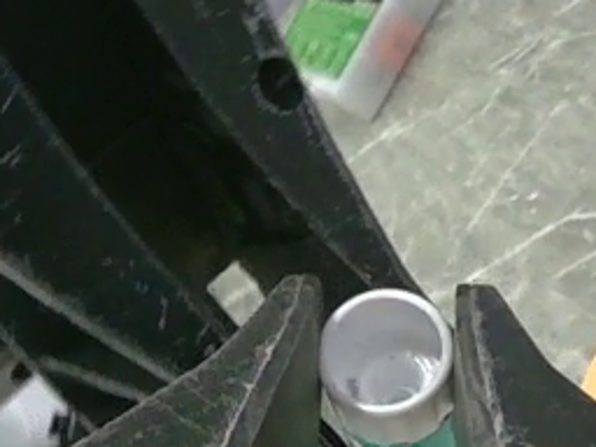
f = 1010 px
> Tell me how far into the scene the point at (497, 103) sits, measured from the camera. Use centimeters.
64 centimetres
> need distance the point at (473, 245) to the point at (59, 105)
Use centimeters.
47 centimetres
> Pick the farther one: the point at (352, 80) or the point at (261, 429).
the point at (352, 80)
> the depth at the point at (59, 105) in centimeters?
17 centimetres
